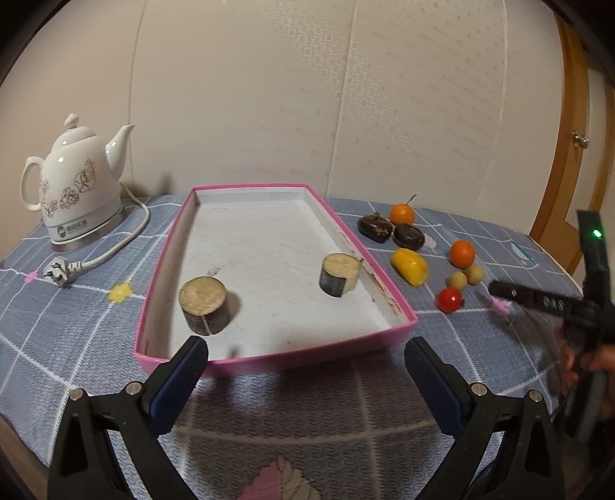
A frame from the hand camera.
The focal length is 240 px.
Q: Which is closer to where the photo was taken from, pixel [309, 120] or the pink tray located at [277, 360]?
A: The pink tray located at [277, 360]
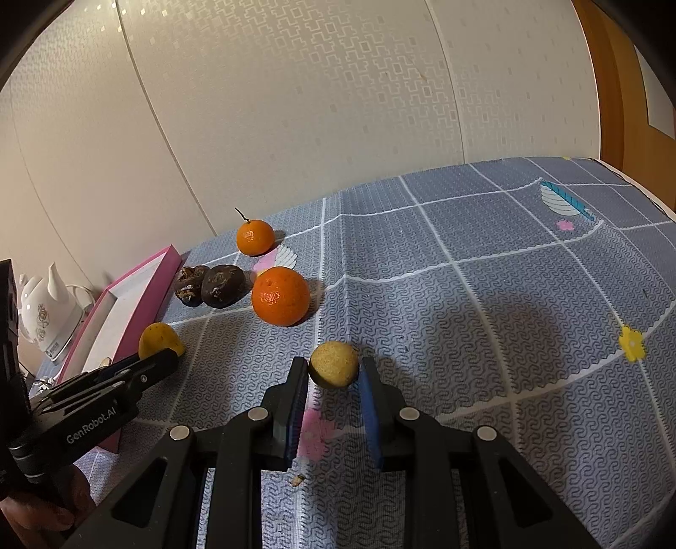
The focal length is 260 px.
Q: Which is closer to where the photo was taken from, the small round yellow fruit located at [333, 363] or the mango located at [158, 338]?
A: The small round yellow fruit
